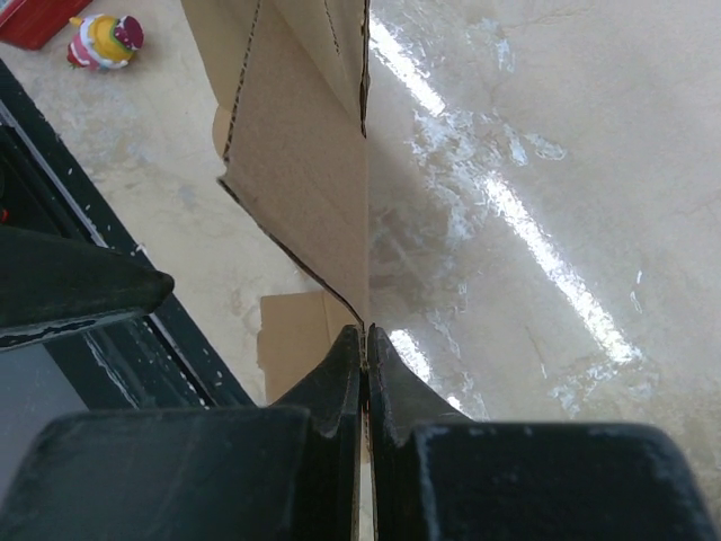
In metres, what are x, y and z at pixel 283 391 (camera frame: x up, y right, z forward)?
(-0.102, -0.077, 0.395)

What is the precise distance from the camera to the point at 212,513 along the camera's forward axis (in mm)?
29

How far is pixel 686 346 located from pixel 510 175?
0.595 feet

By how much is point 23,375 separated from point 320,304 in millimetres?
333

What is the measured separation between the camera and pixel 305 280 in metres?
0.381

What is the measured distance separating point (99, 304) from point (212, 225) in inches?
12.62

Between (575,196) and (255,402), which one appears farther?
(255,402)

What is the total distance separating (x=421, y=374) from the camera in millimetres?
370

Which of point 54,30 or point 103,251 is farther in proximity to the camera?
point 54,30

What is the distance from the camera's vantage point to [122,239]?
1.367 ft

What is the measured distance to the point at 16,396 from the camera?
456 millimetres

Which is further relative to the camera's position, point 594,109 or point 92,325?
point 594,109

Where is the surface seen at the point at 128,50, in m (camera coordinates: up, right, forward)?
(0.186, -0.197, 0.359)

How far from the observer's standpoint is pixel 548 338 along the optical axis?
0.345m

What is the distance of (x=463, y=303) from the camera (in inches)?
13.98

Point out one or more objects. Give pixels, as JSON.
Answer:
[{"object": "thin cardboard", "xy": [299, 169]}]

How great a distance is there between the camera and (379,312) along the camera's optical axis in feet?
1.216

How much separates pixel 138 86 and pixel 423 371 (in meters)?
0.354
